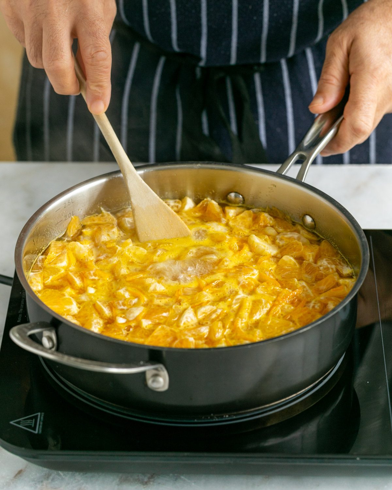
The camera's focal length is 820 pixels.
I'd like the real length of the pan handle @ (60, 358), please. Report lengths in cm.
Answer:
11.0
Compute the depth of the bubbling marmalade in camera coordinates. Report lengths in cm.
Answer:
66.9
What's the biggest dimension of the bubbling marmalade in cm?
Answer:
26.8
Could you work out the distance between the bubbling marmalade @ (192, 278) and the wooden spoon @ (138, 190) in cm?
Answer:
9.5
